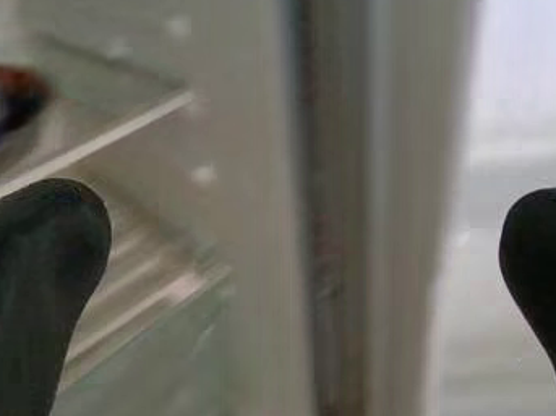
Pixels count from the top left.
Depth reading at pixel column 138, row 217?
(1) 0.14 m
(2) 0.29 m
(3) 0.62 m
(3)

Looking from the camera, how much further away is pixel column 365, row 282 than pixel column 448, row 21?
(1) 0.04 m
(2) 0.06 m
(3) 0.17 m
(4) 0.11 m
(3)

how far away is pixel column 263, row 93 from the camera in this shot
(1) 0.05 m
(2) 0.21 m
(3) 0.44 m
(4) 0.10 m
(3)

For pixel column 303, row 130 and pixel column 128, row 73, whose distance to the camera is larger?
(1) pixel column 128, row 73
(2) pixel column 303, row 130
(1)

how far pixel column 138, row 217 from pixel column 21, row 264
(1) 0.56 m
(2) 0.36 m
(1)

